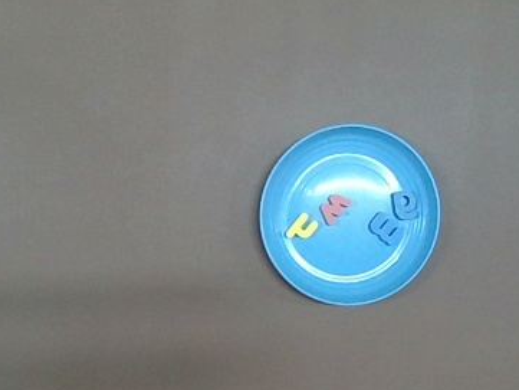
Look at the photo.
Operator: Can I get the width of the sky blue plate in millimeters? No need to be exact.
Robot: 196 mm
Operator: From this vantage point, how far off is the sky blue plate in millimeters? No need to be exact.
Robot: 623 mm
